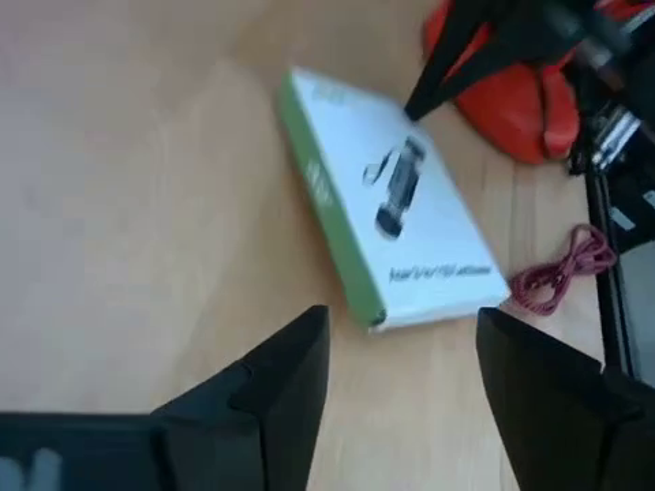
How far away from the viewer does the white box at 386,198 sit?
approximately 19.1 cm
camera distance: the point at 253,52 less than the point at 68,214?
no
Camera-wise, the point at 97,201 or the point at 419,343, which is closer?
the point at 97,201
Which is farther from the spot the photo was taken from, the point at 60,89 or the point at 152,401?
the point at 60,89
